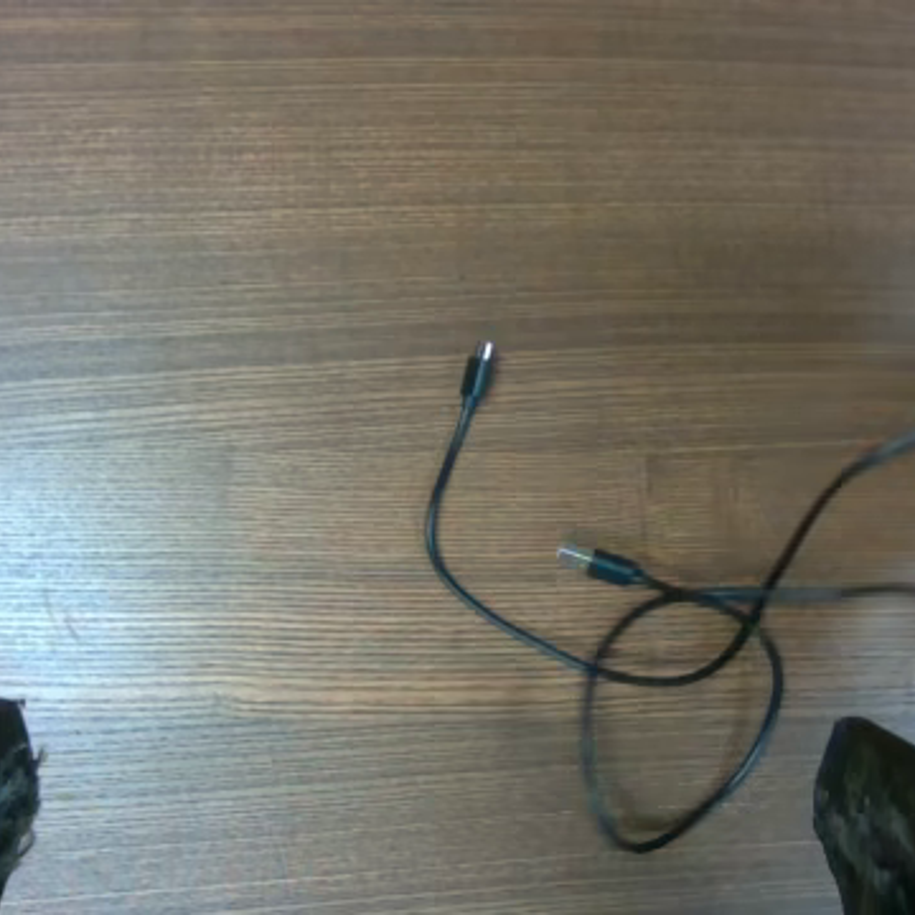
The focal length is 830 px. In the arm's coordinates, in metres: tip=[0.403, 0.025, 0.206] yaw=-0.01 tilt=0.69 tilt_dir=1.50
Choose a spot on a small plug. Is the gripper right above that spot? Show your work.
Small plug: pixel (606, 568)
Spot straight below the gripper: (401, 687)
Offset right in the picture ≈ 0.079 m
Offset up in the picture ≈ 0.046 m
Picture right, in the arm's axes = (cos(yaw), sin(yaw)) = (cos(-0.01), sin(-0.01)) = (1.000, -0.010)
Picture up, in the arm's axes = (-sin(yaw), cos(yaw)) = (0.010, 1.000)
Move = offset right × picture right + offset up × picture up = 0.079 × (1.000, -0.010) + 0.046 × (0.010, 1.000) = (0.079, 0.045) m
New position = tip + move = (0.403, 0.025) + (0.079, 0.045) = (0.482, 0.070) m
Distance to move = √(0.079² + 0.045²) = 0.091 m
Lined up (within 0.02 m)? 0.091 ≥ 0.02, so no
